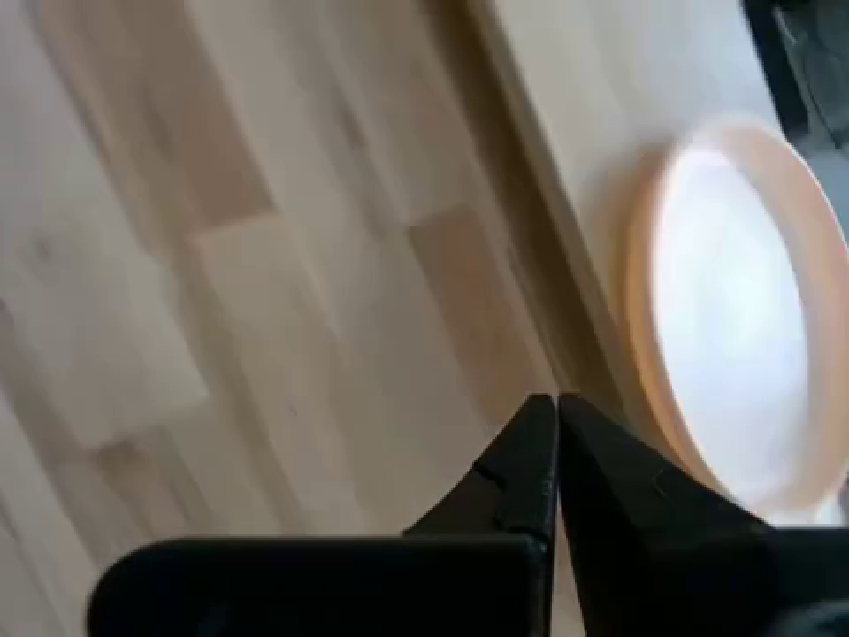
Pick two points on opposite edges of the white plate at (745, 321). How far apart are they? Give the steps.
Actual size ~ 20.0 cm
Edges: (699, 133), (793, 511)
Apparent size = sqrt((793 - 699)**2 + (511 - 133)**2) = 390 px
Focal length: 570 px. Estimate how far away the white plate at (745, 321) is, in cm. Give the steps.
Depth = focal length * actual size / apparent size = 570 * 20.0 / 390 = 29.2 cm
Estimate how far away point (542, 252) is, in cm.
26.8
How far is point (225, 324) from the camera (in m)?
0.182
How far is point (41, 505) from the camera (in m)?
0.149
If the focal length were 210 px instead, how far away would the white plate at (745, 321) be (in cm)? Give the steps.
Depth = focal length * actual size / apparent size = 210 * 20.0 / 390 = 10.8 cm
